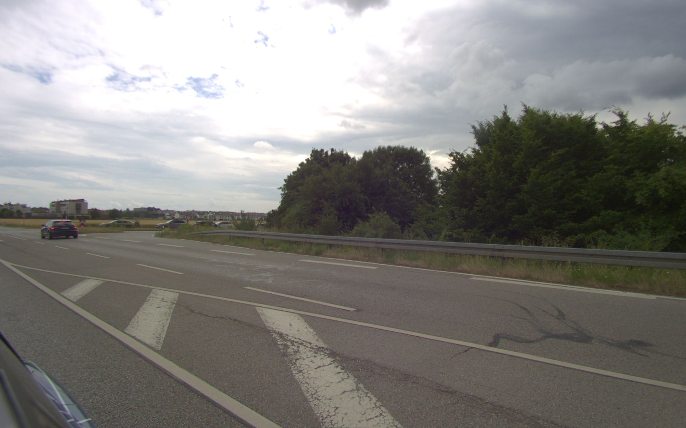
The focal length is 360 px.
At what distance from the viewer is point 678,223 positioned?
493 inches

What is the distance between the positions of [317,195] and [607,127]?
15.2m

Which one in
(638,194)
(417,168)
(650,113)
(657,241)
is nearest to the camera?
(657,241)

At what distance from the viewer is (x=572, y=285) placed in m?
7.28

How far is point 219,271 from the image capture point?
989cm

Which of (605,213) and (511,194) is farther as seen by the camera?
(511,194)

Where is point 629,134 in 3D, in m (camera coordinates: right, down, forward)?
(11.99, -3.14, 14.67)

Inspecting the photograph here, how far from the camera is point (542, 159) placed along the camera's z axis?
15.2m

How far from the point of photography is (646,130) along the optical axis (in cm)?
1376

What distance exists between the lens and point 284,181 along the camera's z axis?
40.2 m

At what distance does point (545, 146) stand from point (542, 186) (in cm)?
224

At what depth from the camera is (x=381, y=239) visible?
1463cm

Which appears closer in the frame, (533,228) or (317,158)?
(533,228)

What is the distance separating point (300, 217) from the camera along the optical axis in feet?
79.4

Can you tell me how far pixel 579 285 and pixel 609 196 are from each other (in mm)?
8983

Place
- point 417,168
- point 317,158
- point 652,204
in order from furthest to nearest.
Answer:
point 317,158 > point 417,168 > point 652,204

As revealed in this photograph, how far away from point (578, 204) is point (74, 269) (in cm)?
1806

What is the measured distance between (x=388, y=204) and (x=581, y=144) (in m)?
14.6

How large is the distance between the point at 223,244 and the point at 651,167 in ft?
65.6

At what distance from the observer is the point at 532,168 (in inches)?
586

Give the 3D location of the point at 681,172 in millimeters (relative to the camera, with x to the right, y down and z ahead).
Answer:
(11786, -1340, 12203)

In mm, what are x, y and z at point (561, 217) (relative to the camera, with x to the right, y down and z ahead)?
(8827, 173, 14054)

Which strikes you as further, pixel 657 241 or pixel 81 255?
pixel 81 255
